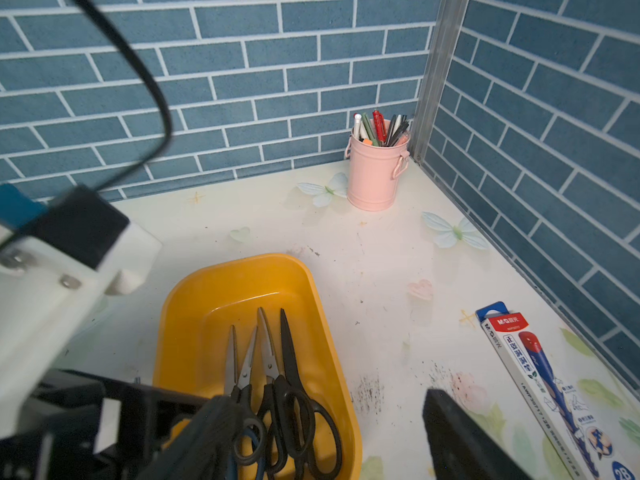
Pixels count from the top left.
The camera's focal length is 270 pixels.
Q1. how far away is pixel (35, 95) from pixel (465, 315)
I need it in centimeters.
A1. Around 70.0 centimeters.

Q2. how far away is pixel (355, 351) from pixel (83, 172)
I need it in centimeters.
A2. Around 57.3 centimeters.

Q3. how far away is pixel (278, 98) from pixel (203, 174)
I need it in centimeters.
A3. Around 21.3 centimeters.

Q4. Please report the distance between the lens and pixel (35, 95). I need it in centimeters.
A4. Depth: 41.8 centimeters.

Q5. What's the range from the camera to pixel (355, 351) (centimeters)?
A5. Close to 32.6 centimeters.

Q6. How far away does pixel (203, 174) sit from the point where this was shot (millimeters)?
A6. 572 millimeters.

